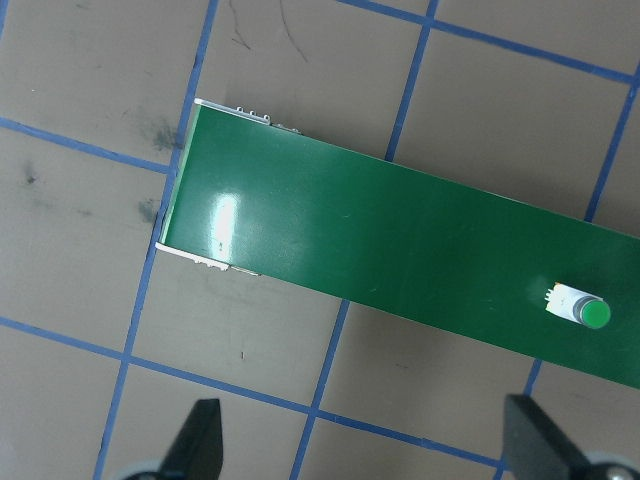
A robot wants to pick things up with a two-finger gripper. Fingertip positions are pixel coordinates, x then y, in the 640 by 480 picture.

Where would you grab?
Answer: [[565, 329], [592, 282]]

